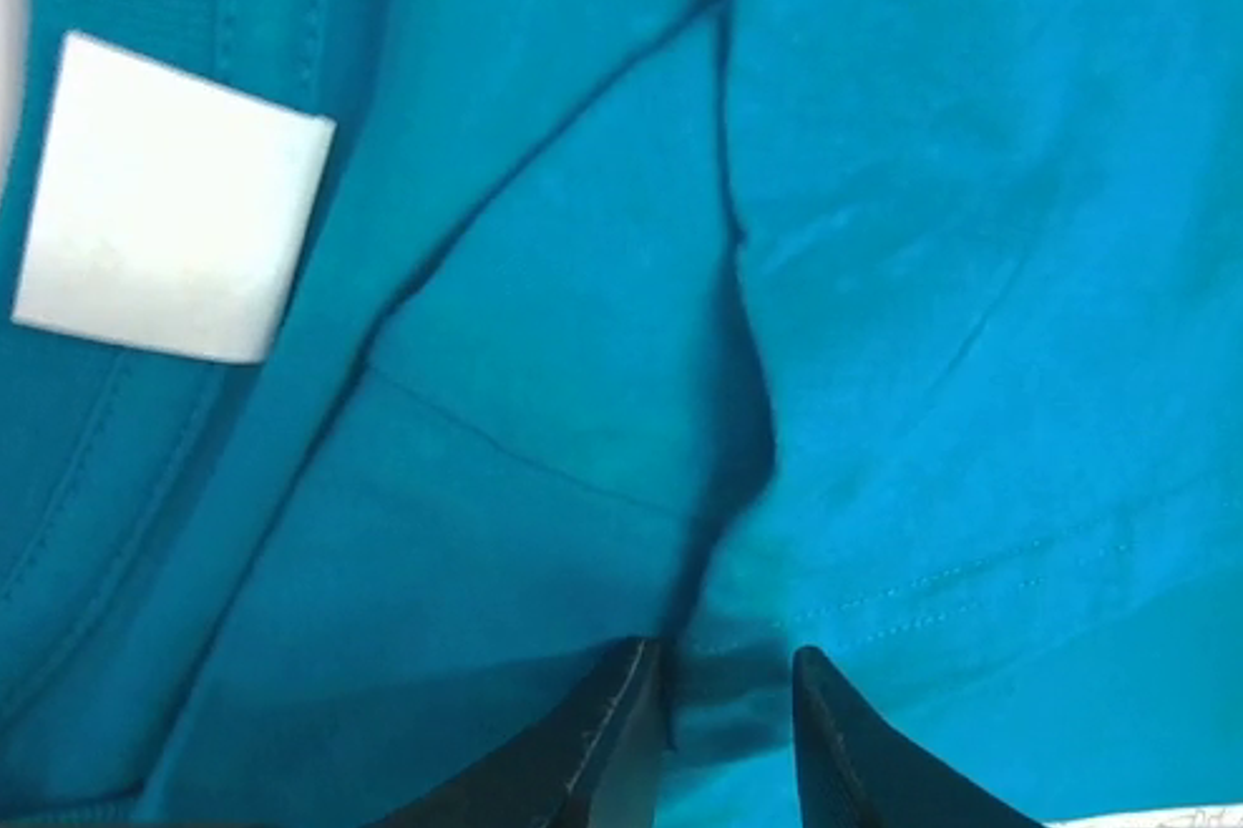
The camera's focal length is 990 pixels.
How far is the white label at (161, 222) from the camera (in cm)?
9.0
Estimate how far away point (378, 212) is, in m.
0.100
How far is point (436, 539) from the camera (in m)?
0.121
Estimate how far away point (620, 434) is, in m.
0.125
